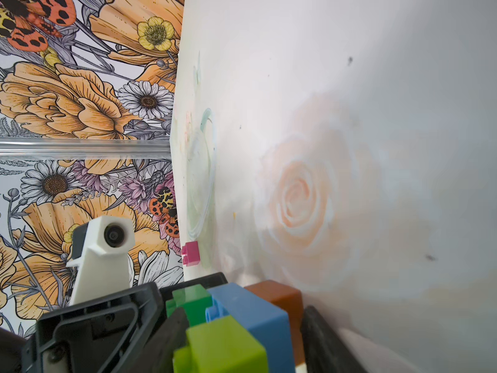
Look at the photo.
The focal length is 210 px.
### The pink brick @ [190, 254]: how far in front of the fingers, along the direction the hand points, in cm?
Looks like 19.9 cm.

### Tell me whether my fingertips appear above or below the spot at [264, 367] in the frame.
In the frame, the fingertips are above the spot at [264, 367].

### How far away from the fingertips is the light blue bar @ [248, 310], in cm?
My estimate: 0.4 cm.

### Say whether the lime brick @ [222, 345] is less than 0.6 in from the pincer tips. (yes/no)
no

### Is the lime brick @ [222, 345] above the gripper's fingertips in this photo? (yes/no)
No.

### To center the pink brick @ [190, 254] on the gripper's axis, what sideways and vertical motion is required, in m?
Move the gripper 0.089 m to the left and 0.143 m down.

